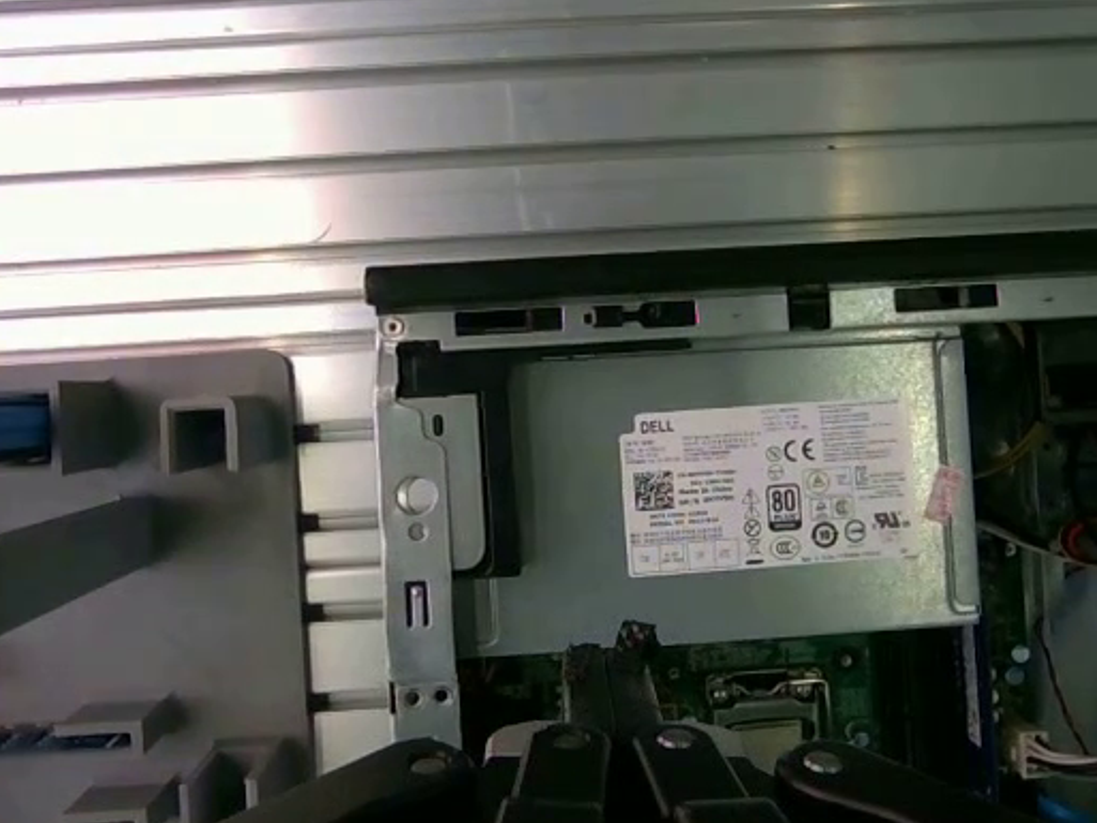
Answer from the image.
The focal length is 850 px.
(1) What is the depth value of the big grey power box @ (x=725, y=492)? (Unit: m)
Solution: 0.221
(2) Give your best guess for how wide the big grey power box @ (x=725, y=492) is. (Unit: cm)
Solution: 7.5
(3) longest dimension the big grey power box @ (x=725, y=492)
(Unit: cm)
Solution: 11.0
